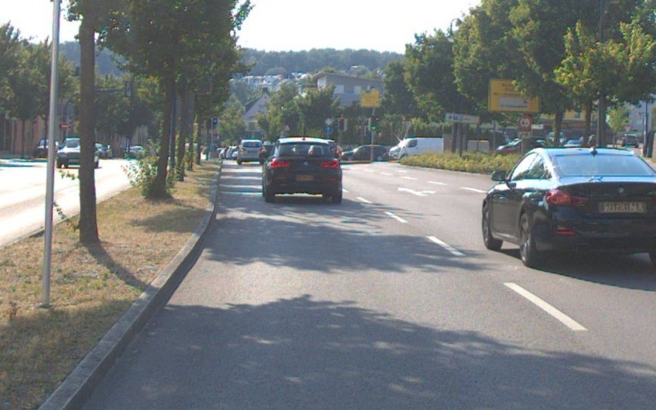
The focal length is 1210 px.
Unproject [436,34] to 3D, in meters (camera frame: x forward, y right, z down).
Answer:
(67.67, 6.09, -9.15)

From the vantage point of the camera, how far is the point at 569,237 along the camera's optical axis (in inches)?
522

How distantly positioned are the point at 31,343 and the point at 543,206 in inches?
272

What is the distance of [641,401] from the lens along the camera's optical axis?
706cm

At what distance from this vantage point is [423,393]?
7.27 meters

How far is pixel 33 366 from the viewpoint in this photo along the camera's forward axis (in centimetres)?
742

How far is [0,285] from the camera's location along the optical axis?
11.3m

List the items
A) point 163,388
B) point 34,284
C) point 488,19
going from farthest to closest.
point 488,19, point 34,284, point 163,388

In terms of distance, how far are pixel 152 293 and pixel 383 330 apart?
2218mm

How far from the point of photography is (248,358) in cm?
840

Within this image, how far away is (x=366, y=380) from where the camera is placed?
762 cm

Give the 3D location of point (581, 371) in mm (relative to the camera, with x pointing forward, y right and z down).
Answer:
(7945, 1658, 1034)

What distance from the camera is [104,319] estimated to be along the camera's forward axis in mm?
9202

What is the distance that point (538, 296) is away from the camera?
11.7 metres

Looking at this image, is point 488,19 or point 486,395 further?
point 488,19

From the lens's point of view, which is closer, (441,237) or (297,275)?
(297,275)

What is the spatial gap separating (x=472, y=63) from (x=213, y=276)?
34316mm

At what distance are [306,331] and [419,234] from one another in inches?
379

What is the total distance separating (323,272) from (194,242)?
8.80ft

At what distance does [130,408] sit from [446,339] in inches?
120

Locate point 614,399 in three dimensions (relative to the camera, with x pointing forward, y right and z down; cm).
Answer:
(700, 165, 107)

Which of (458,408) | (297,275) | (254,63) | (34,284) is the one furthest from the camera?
(254,63)
